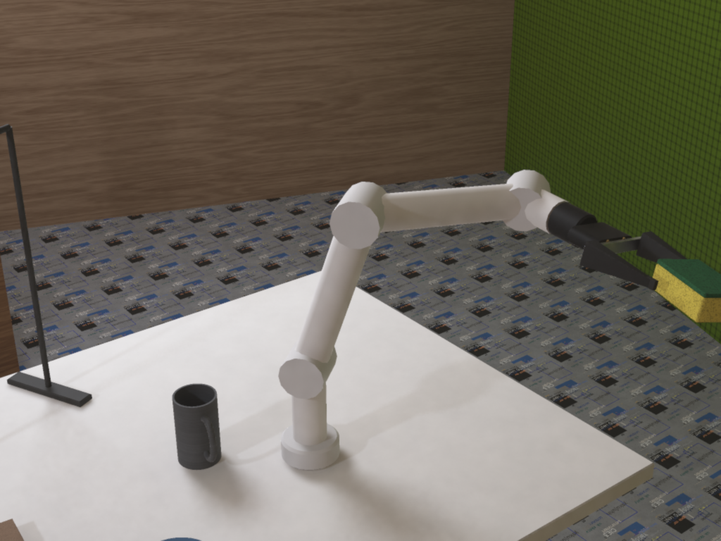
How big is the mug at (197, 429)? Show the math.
Actual size ≈ 12.8 cm
Edges: (193, 384), (201, 469)
Size in pixels = sqrt((201 - 193)^2 + (469 - 384)^2) = 85 px
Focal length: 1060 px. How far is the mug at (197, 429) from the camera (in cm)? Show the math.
Distance from the camera = focal length * actual size / size in pixels = 1060 * 12.8 / 85 = 159.6 cm
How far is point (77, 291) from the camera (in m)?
4.187
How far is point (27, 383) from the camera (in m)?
1.803
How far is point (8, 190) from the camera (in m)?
4.640
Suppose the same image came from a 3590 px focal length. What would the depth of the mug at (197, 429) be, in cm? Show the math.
Distance from the camera = focal length * actual size / size in pixels = 3590 * 12.8 / 85 = 540.6 cm
